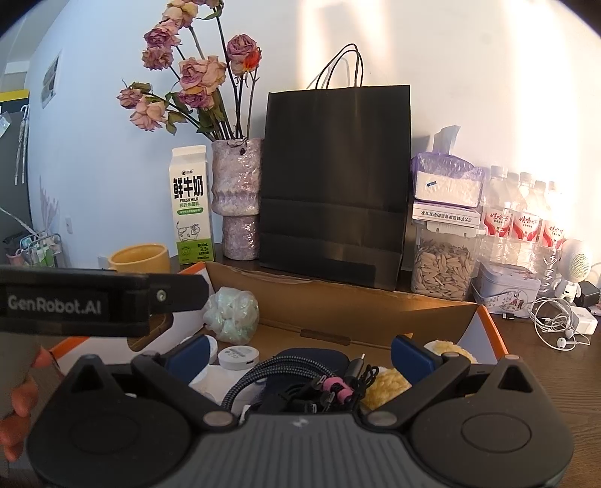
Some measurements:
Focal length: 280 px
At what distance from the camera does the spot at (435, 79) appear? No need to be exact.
38 centimeters.

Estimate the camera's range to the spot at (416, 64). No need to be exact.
39 centimeters.

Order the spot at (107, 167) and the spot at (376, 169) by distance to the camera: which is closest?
The spot at (376, 169).

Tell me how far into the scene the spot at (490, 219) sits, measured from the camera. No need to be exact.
39 centimeters.

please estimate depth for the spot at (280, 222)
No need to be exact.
49 centimeters.

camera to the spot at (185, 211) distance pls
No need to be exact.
49 centimeters.

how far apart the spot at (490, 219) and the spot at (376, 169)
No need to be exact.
22 centimeters.

